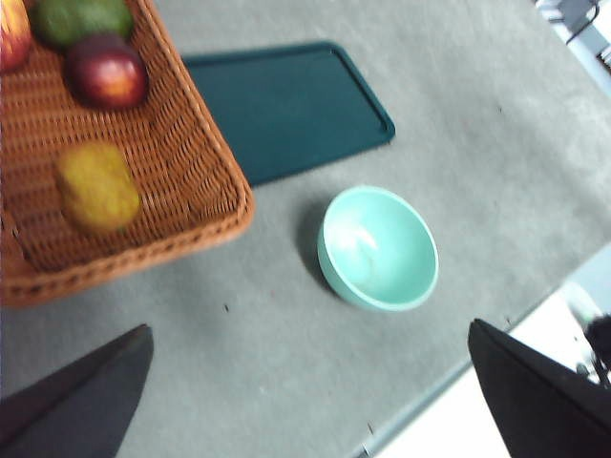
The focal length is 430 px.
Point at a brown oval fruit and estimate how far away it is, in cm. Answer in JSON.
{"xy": [98, 186], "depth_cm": 30.8}
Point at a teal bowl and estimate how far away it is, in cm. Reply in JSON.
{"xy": [379, 248], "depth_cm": 45.9}
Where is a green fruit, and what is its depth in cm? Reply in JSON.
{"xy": [81, 19], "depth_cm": 36.5}
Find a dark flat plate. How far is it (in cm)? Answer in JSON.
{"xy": [282, 106], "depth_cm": 49.4}
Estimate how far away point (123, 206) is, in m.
0.316
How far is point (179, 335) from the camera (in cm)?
34.2
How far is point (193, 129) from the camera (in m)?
0.371
